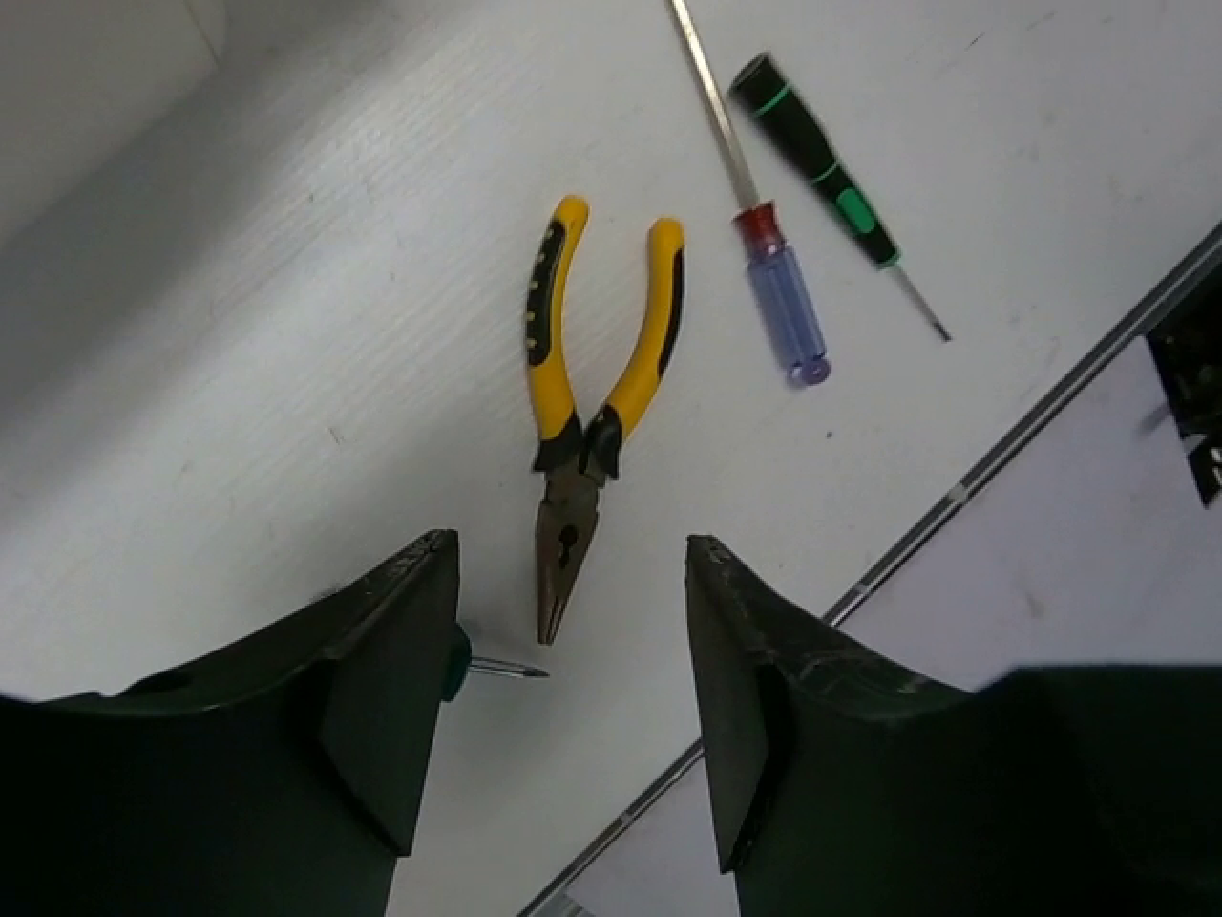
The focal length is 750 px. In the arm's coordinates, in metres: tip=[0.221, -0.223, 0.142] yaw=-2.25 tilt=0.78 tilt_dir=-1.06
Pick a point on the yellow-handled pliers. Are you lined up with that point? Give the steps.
Yellow-handled pliers: pixel (579, 459)
Where the gripper would land, going straight down: (458, 452)
Error right in the picture ~ 0.042 m
Error up in the picture ~ -0.003 m
Picture right, in the arm's axes = (cos(yaw), sin(yaw)) = (cos(-2.25), sin(-2.25)) = (-0.628, -0.778)
Picture up, in the arm's axes = (-sin(yaw), cos(yaw)) = (0.778, -0.628)
Move = error right * picture right + error up * picture up = 0.042 * (-0.628, -0.778) + (-0.003) * (0.778, -0.628) = (-0.029, -0.031) m
Target = tip + move = (0.221, -0.223) + (-0.029, -0.031) = (0.192, -0.254) m
Distance to move = sqrt((-0.029)**2 + (-0.031)**2) = 0.042 m
Lined up (within 0.02 m)? 0.042 >= 0.02, so no
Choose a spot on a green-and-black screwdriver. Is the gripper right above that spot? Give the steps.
Green-and-black screwdriver: pixel (766, 94)
Where the gripper would land, going straight down: (458, 452)
Error right in the picture ~ 0.112 m
Error up in the picture ~ 0.128 m
Picture right, in the arm's axes = (cos(yaw), sin(yaw)) = (cos(-2.25), sin(-2.25)) = (-0.628, -0.778)
Picture up, in the arm's axes = (-sin(yaw), cos(yaw)) = (0.778, -0.628)
Move = error right * picture right + error up * picture up = 0.112 * (-0.628, -0.778) + 0.128 * (0.778, -0.628) = (0.029, -0.168) m
Target = tip + move = (0.221, -0.223) + (0.029, -0.168) = (0.250, -0.391) m
Distance to move = sqrt(0.029**2 + (-0.168)**2) = 0.170 m
Lined up (within 0.02 m)? 0.170 >= 0.02, so no
